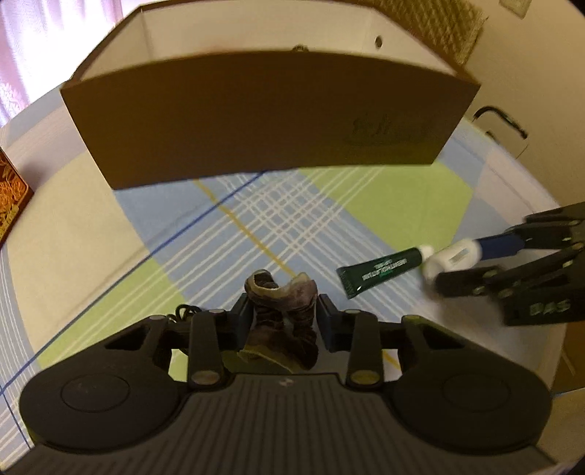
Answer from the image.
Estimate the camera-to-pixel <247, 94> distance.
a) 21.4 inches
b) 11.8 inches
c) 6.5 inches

c)

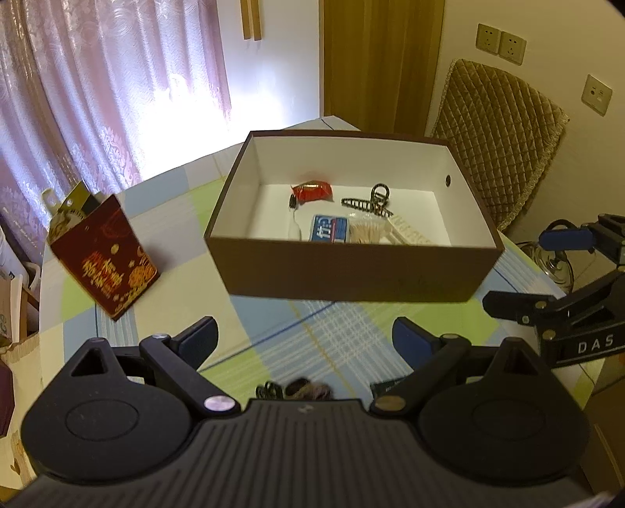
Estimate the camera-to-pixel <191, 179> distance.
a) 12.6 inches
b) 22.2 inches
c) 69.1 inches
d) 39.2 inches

b)

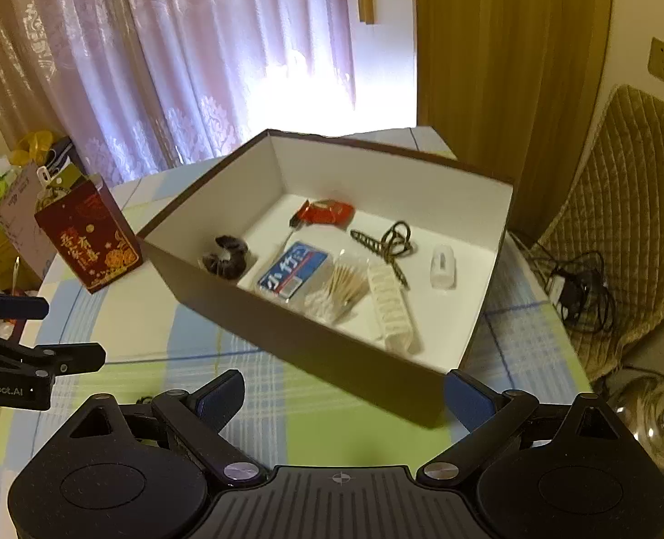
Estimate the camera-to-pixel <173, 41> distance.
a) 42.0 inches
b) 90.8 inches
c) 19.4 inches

a)

